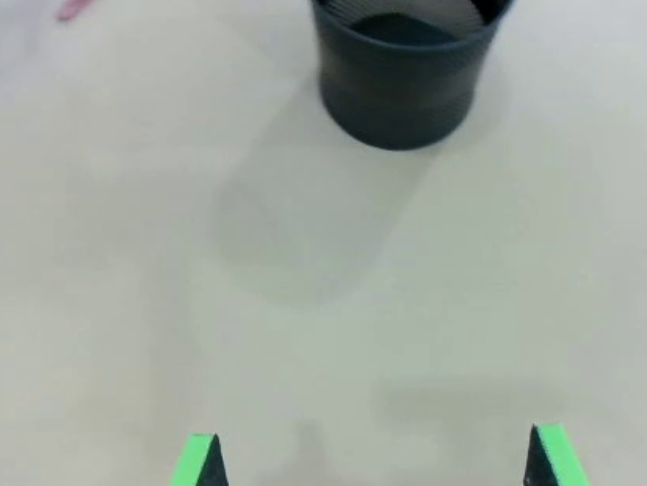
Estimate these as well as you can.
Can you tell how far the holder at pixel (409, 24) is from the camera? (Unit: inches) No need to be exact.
11 in
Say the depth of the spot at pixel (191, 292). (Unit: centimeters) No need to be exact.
28 cm
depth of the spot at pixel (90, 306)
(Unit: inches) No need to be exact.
11 in
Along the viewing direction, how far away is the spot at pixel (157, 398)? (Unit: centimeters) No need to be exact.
27 cm
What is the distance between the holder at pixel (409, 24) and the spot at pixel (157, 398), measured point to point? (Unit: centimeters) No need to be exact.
23 cm
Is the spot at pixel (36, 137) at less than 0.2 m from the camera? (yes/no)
no
